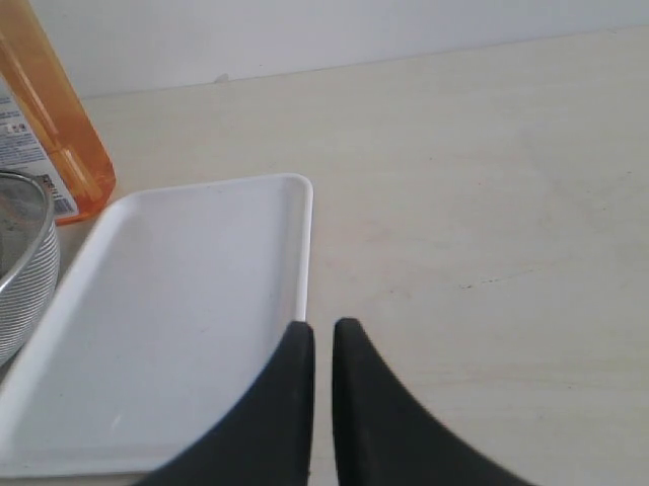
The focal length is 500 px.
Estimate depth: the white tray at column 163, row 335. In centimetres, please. 35.2 centimetres
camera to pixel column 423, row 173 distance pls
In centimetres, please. 44.9 centimetres
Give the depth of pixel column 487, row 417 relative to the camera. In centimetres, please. 26.7 centimetres
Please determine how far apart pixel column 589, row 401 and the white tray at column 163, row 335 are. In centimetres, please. 26.6 centimetres
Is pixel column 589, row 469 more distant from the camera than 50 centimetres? No
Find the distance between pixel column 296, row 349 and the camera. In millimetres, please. 99 millimetres
